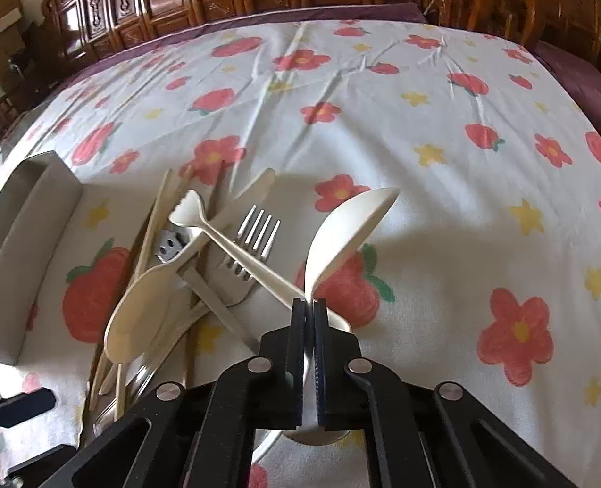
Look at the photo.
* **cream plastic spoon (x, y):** (348,220)
